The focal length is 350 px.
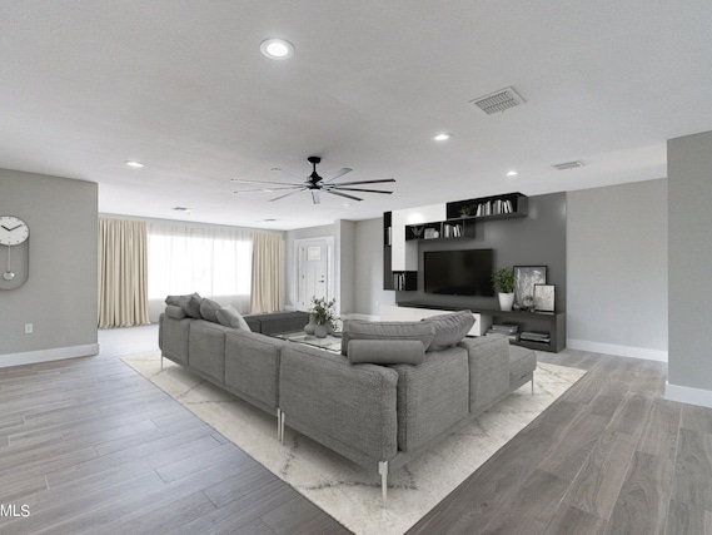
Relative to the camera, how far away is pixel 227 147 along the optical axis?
345 centimetres

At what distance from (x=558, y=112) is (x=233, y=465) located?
3.46 metres

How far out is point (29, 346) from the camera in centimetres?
433

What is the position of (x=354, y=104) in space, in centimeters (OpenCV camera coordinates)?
(-1, -121, 263)

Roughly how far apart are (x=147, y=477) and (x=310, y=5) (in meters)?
2.70

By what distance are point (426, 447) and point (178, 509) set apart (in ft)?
4.55

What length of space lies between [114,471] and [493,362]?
2.69m

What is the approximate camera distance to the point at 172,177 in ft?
14.8

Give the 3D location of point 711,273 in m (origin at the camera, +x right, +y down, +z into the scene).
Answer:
(3.16, 0.06, 3.31)

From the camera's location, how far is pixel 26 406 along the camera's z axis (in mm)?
2981

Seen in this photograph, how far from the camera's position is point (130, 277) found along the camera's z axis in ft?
24.7

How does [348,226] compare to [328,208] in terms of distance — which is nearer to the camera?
[328,208]

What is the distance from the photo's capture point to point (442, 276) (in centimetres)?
690

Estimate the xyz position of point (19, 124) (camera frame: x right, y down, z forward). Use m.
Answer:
(-2.87, -1.21, 2.88)

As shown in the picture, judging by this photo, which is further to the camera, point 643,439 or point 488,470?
point 643,439

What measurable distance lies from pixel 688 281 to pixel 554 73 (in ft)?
8.30

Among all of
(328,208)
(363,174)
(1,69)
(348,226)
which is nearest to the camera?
(1,69)

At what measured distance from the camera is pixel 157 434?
2573 millimetres

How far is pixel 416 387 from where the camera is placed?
2.01 m

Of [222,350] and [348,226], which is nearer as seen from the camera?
[222,350]

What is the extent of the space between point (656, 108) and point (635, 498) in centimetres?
271

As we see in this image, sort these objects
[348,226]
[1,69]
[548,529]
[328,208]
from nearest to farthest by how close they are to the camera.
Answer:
[548,529] → [1,69] → [328,208] → [348,226]

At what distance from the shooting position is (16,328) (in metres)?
4.25
